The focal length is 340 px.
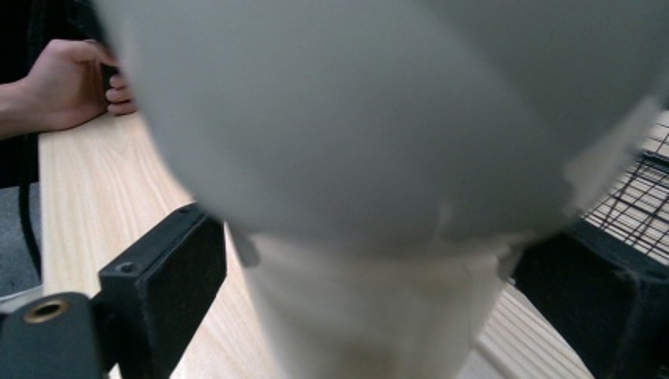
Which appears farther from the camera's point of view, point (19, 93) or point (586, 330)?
point (19, 93)

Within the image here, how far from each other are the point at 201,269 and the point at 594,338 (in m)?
0.08

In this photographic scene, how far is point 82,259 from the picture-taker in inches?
9.16

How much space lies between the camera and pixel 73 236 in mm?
251

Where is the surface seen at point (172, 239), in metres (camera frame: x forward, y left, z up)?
(0.072, 0.034, -0.011)

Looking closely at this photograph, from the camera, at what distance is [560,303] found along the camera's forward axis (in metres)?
0.08

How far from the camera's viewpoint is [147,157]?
0.33 meters

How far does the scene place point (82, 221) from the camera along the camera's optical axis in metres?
0.26

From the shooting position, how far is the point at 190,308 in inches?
2.95

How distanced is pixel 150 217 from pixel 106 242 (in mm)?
34

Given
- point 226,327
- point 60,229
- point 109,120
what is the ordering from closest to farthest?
point 226,327 < point 60,229 < point 109,120

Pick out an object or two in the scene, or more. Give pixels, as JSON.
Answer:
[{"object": "cup", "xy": [371, 315]}]

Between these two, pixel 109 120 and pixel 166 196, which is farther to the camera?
pixel 109 120

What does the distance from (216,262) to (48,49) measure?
0.38 metres

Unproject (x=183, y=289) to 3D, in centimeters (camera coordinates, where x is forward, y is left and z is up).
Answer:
(7.2, 3.2, -2.1)

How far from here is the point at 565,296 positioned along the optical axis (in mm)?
75

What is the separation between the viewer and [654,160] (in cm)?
30.4

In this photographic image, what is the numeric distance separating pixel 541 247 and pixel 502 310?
0.436 feet
